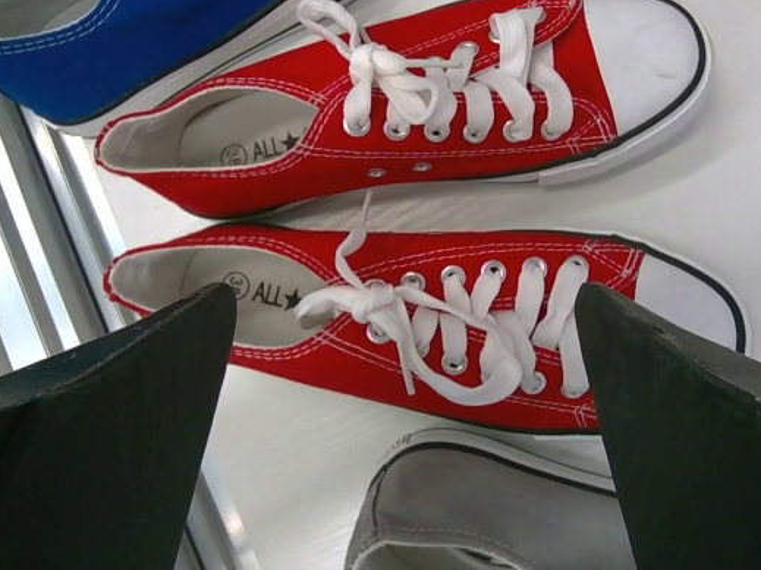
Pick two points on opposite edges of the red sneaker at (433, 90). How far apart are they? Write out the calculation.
Real size ≈ 23.8 cm
Edge pixels: (110, 125), (710, 61)
Size in pixels = √((710 − 110)² + (125 − 61)²) = 603 px
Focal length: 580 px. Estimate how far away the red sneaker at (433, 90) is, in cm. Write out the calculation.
Distance = focal length × real size / size in pixels = 580 × 23.8 / 603 = 22.9 cm
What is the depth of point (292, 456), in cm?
27.4
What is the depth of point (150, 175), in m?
0.223
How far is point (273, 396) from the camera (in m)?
0.278
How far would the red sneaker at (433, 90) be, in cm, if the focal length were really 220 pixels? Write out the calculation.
Distance = focal length × real size / size in pixels = 220 × 23.8 / 603 = 8.7 cm
